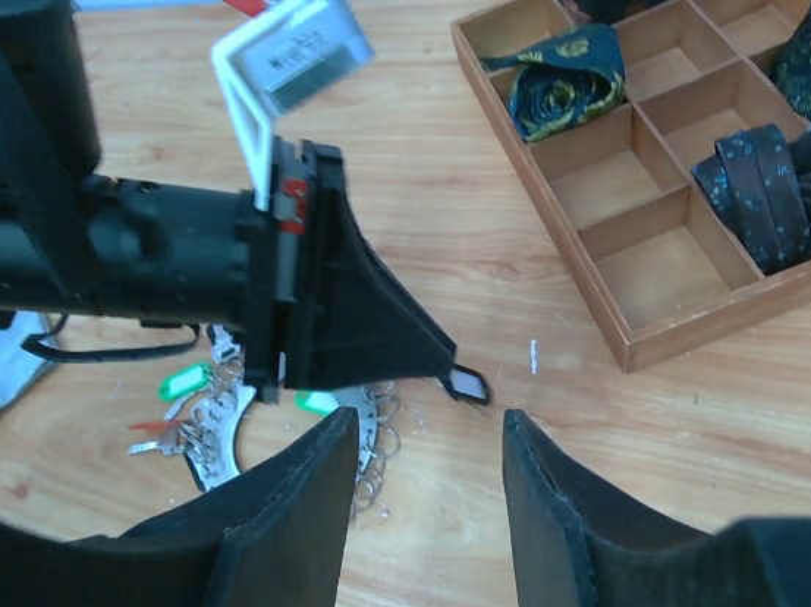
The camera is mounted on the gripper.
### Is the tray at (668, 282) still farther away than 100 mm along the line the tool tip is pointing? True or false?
True.

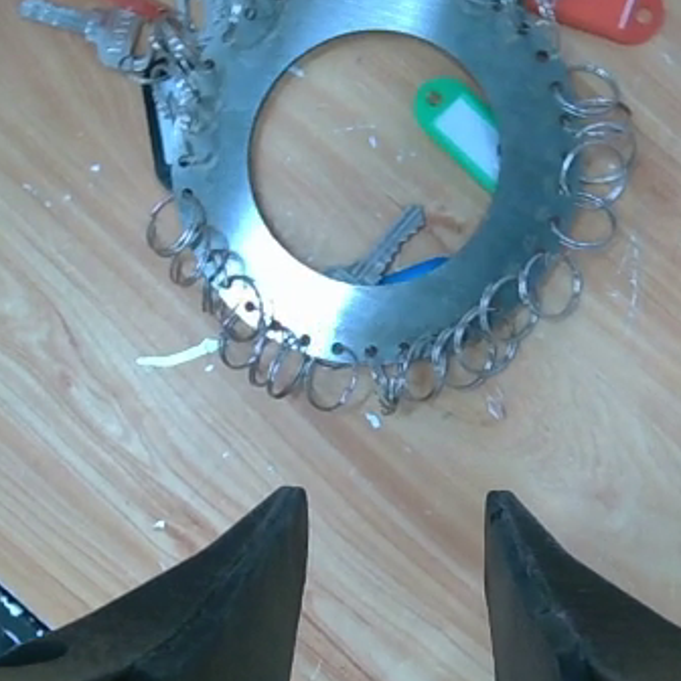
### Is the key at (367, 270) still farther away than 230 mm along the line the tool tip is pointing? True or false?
False.

